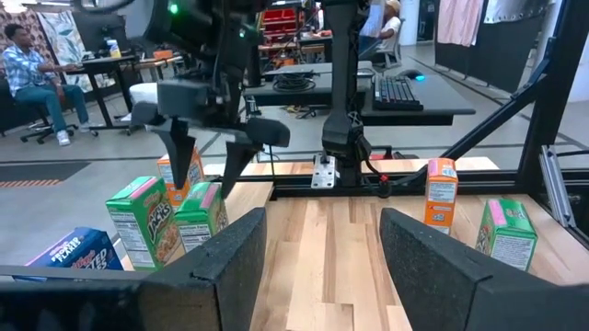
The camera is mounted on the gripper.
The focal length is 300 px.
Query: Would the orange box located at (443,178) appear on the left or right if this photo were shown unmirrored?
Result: right
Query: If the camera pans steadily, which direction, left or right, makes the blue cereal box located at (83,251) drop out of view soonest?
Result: right
